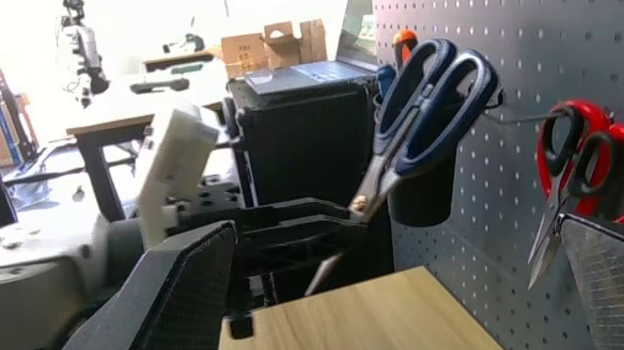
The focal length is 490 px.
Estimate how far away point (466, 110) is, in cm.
22.7
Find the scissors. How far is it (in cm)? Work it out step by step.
Location: (417, 136)
Endpoints: (356, 217), (467, 51)
Apparent size = √((467 − 356)² + (217 − 51)²) = 200 px
Real size ≈ 10.6 cm
Distance = focal length × real size ÷ apparent size = 490 × 10.6 ÷ 200 = 26.0 cm
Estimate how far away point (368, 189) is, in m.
0.278
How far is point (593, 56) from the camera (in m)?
0.302
